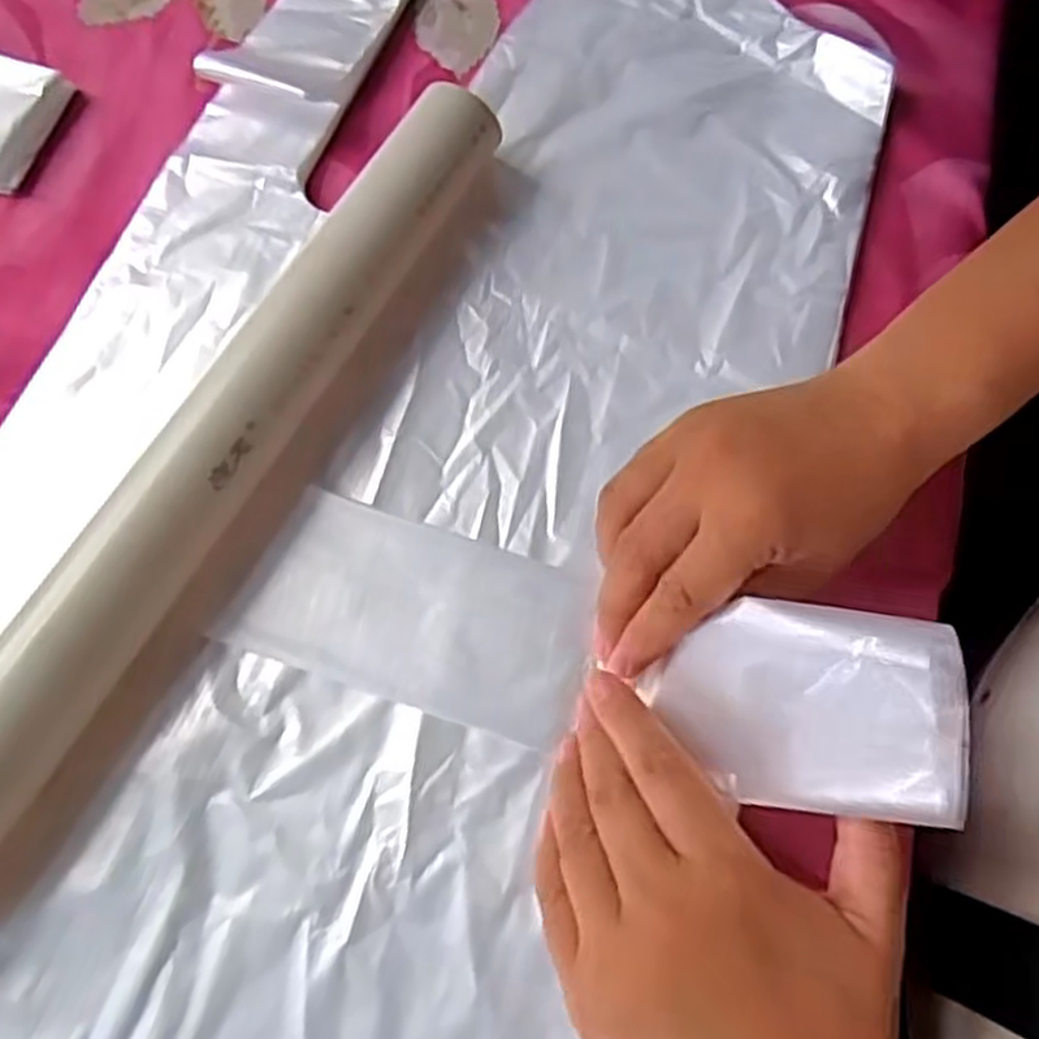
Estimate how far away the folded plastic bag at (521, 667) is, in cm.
30.1
